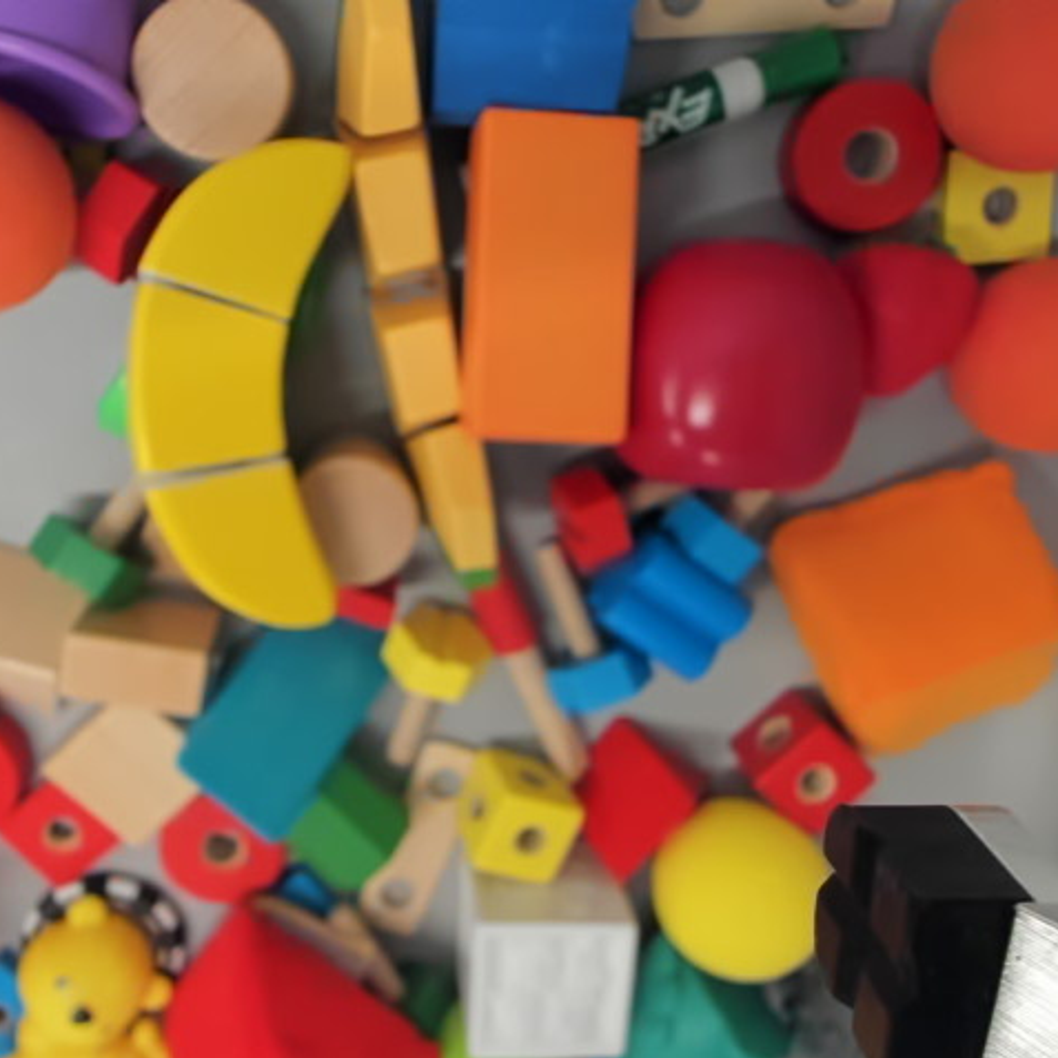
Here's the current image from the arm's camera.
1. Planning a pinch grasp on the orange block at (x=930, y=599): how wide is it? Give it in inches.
The orange block at (x=930, y=599) measures 3.2 inches across.
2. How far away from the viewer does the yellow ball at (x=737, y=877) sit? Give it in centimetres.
The depth of the yellow ball at (x=737, y=877) is 38.2 centimetres.
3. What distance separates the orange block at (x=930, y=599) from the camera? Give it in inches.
From the lens, the orange block at (x=930, y=599) is about 14.6 inches away.
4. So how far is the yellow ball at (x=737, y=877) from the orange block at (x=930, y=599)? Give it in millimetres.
Taking depth into account, the yellow ball at (x=737, y=877) and the orange block at (x=930, y=599) are 112 millimetres apart.
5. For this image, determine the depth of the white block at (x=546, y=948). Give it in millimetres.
The white block at (x=546, y=948) appears at a camera distance of 390 millimetres.
